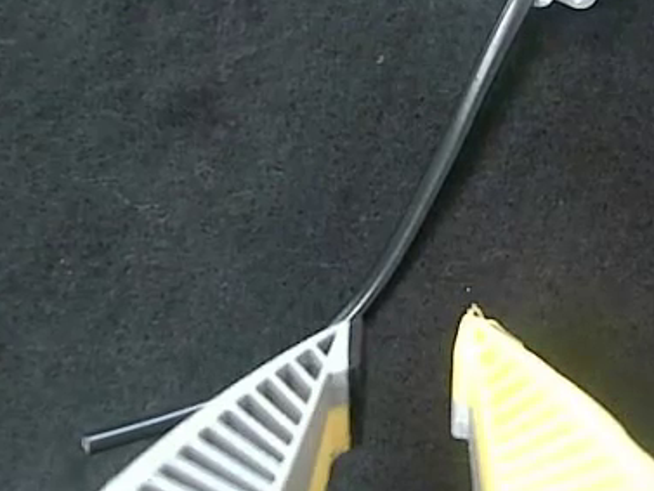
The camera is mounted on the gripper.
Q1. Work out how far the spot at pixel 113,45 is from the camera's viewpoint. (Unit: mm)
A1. 177

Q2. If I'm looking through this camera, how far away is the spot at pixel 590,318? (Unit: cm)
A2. 15.7

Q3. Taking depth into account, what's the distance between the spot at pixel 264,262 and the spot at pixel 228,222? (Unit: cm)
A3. 1.1

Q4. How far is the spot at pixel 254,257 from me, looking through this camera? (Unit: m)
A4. 0.163

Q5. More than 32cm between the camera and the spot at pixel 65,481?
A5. nope

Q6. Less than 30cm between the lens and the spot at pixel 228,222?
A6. yep

